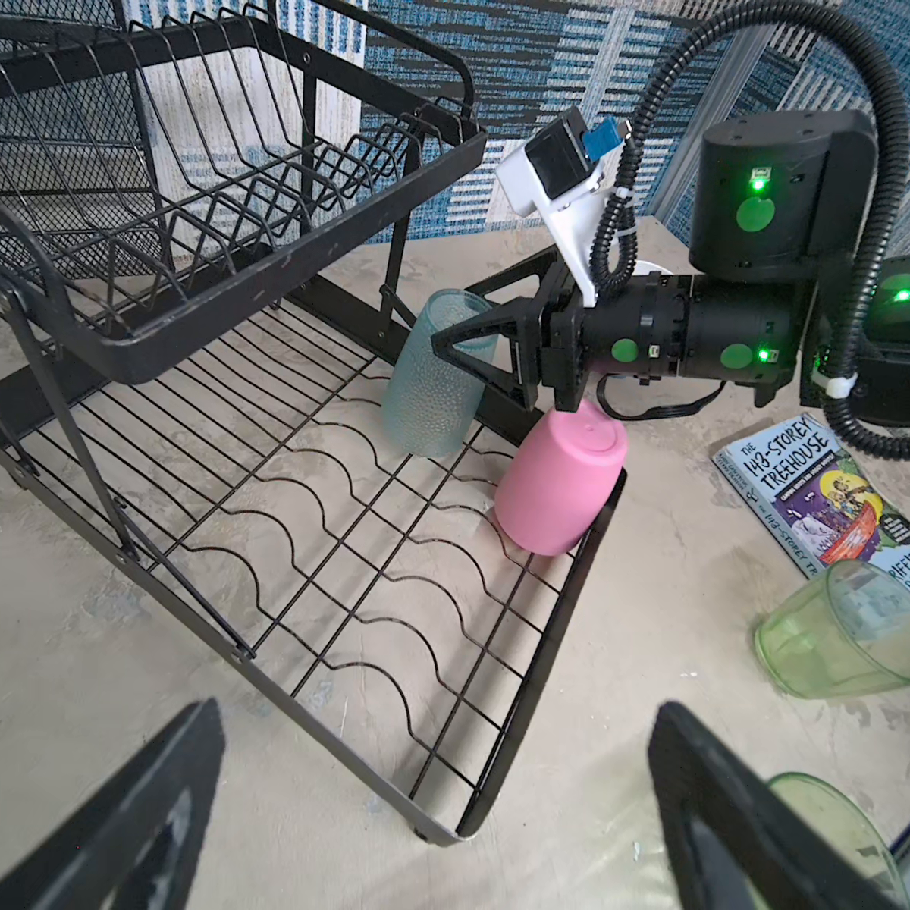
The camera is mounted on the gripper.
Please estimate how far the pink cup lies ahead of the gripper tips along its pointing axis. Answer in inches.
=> 9.6 in.
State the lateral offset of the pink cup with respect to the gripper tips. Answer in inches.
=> 3.3 in to the right.
